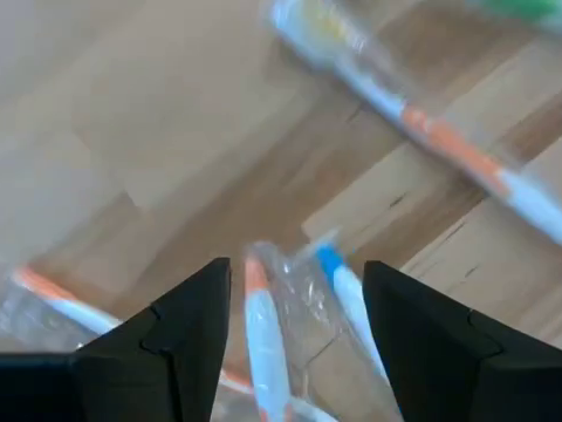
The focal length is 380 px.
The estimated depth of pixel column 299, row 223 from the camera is 16 cm.
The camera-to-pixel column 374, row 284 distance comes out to 9 cm.
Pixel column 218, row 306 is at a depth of 9 cm.
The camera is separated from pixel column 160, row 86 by 15 cm.
